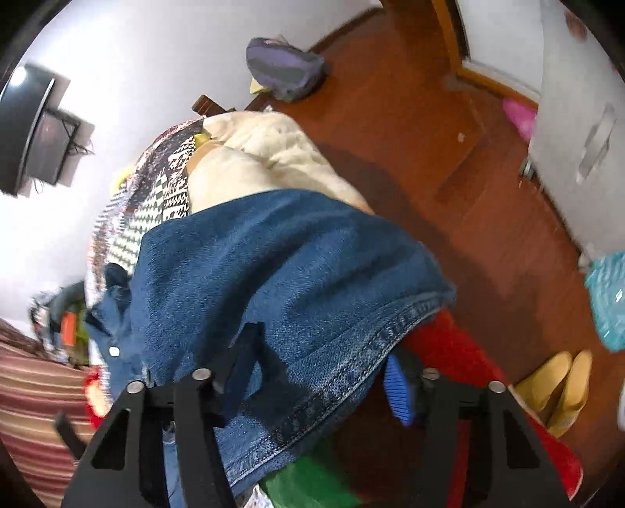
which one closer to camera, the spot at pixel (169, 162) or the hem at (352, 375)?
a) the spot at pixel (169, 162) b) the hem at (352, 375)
b)

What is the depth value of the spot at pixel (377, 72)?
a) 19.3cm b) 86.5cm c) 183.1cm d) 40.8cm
b)

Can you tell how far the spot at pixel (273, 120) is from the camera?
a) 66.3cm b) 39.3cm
b)

